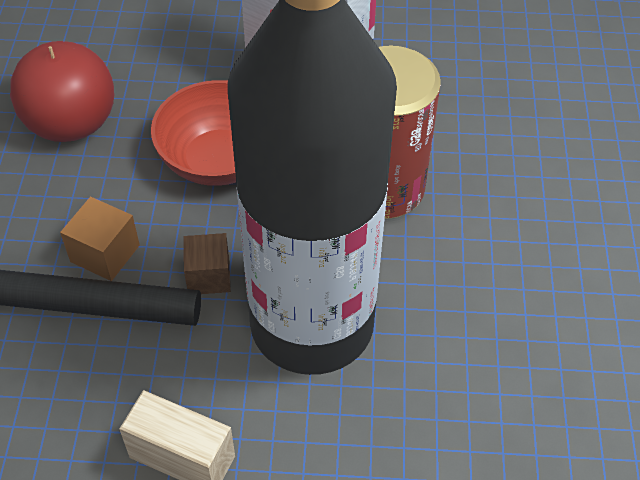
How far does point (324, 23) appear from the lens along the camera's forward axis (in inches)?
18.29

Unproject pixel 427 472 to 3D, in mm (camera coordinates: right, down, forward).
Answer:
(69, 149, 638)

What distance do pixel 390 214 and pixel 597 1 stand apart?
1.057 feet

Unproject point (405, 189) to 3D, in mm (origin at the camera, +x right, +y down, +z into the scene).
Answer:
(63, -37, 730)

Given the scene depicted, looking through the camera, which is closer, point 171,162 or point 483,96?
point 171,162

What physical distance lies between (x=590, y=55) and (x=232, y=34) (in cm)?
31.3

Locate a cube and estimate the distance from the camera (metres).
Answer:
[207, 263], 0.696 metres

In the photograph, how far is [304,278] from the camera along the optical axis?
585 millimetres

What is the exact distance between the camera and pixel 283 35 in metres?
0.472

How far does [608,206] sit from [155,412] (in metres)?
0.382

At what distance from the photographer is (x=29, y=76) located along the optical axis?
2.461ft

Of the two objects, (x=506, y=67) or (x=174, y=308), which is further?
(x=506, y=67)

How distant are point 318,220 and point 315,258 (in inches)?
1.40

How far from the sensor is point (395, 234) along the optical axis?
75.0cm

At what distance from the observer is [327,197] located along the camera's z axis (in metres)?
0.524

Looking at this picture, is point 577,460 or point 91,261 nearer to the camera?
point 577,460

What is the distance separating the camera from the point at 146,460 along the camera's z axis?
63.1 centimetres

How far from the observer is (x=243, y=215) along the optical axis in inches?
22.68
